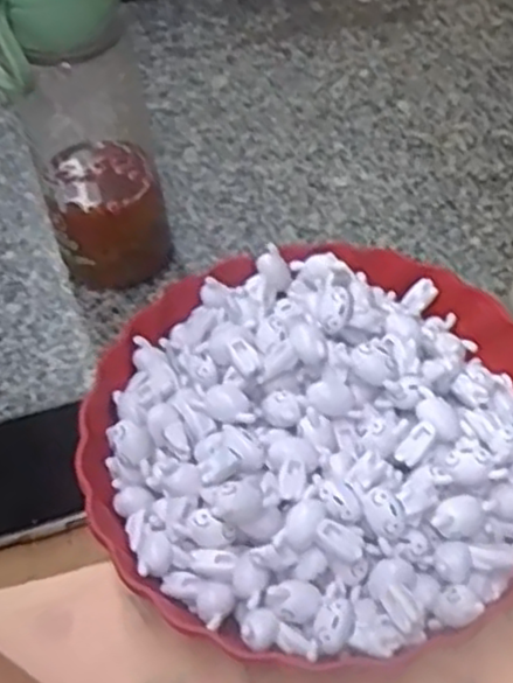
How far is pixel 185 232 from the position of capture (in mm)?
585

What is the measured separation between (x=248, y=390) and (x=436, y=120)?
335 mm

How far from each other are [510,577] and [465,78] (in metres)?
0.45

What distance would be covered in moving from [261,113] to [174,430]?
0.34m

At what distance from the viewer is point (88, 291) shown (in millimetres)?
547

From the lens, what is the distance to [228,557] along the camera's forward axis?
1.217 ft

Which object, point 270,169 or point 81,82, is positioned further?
point 81,82

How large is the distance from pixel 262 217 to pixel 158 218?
3.68 inches

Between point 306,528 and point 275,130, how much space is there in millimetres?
381

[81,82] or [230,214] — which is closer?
[230,214]

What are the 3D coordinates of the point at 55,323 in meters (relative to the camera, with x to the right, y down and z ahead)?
(-0.126, -0.010, 0.533)

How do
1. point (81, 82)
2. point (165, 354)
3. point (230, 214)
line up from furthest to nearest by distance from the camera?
point (81, 82)
point (230, 214)
point (165, 354)

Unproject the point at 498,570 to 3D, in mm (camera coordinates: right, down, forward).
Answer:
(108, 103, 358)

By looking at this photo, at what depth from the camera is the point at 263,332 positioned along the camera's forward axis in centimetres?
42.6

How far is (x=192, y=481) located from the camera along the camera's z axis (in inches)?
15.02

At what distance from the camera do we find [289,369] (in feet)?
1.35

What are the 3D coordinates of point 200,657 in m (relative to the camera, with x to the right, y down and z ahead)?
(-0.027, 0.152, 0.385)

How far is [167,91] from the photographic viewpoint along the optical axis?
26.82 inches

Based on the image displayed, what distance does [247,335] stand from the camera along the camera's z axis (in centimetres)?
42.6

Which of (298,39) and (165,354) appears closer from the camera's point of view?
(165,354)

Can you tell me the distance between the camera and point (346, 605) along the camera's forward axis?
0.34m

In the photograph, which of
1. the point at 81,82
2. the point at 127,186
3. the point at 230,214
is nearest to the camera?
the point at 127,186

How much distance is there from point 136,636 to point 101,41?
0.29m
